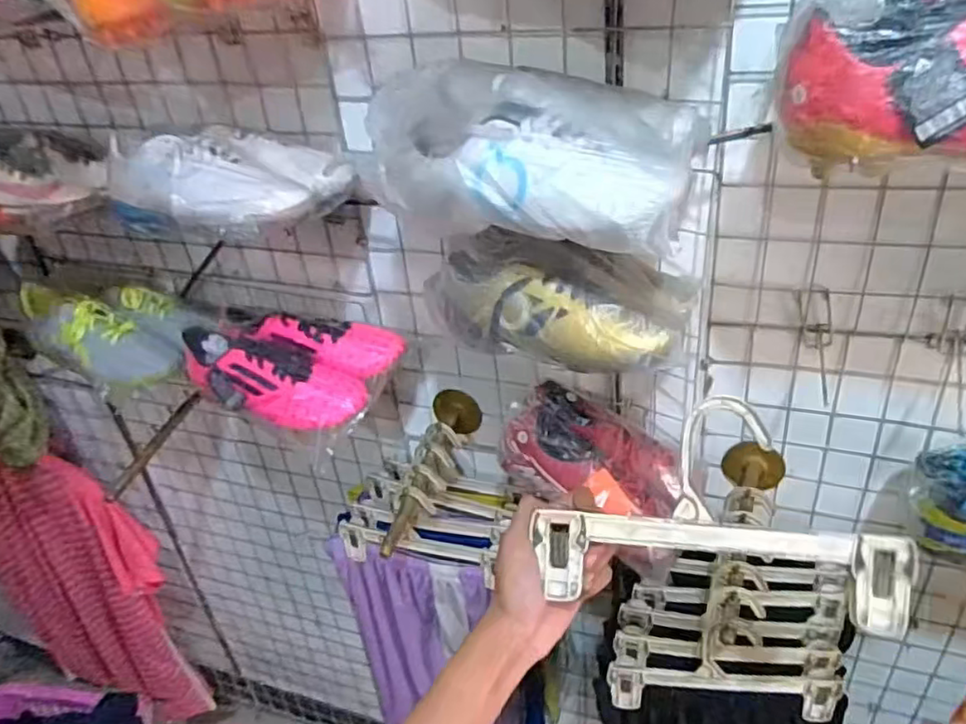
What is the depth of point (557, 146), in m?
0.505
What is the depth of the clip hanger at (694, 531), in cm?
43.3
